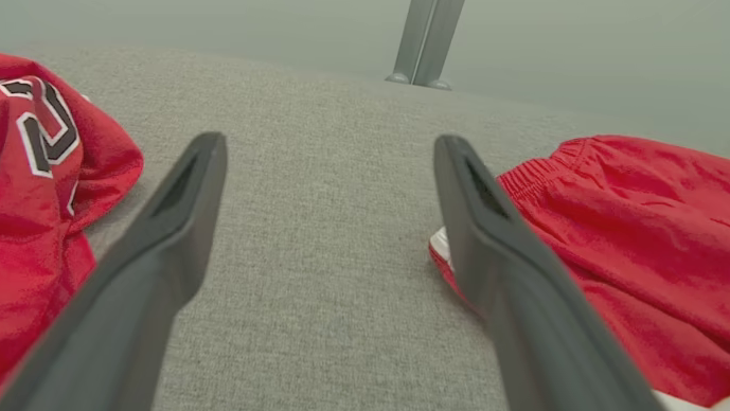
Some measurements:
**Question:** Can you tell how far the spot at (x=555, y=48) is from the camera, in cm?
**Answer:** 76.0 cm

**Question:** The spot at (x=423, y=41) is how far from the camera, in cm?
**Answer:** 74.9 cm

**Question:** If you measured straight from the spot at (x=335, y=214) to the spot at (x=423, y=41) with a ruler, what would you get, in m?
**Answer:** 0.524 m

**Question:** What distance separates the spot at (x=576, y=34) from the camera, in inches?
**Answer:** 29.4 in

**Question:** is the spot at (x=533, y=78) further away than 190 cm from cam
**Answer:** nope

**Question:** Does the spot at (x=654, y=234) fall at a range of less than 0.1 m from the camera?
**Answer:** nope

